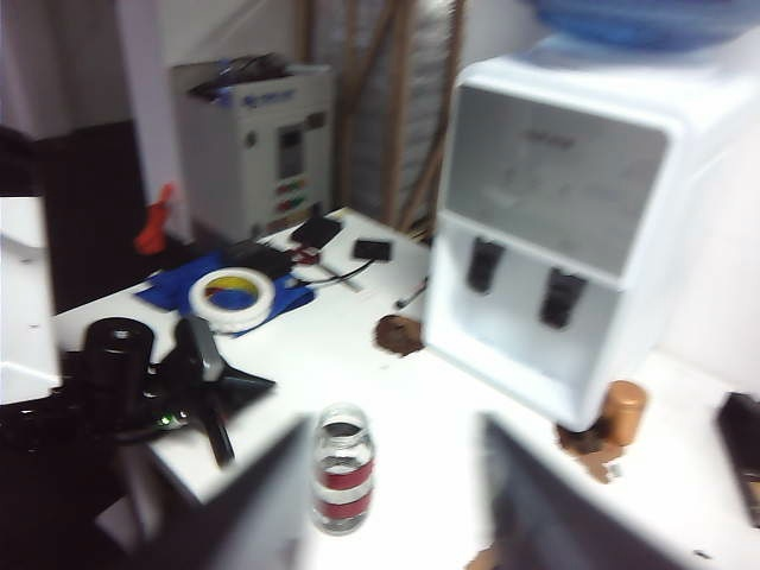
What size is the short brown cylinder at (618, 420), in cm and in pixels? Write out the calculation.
Actual span ≈ 7.5 cm
Edge pixels: (612, 441), (631, 382)
Span in the image = √((631 − 612)² + (441 − 382)²) = 62 px
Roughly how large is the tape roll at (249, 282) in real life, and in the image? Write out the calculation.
Actual span ≈ 11.4 cm
Edge pixels: (189, 301), (272, 301)
Span in the image = 272 − 189 = 83 px
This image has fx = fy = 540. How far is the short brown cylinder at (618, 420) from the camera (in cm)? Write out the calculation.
Distance = focal length × actual span / span in the image = 540 × 7.5 / 62 = 65.3 cm
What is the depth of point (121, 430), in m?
0.56
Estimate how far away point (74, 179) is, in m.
3.07
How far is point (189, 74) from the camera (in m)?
2.16
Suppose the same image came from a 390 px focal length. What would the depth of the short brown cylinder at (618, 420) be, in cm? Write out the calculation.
Distance = focal length × actual span / span in the image = 390 × 7.5 / 62 = 47.2 cm
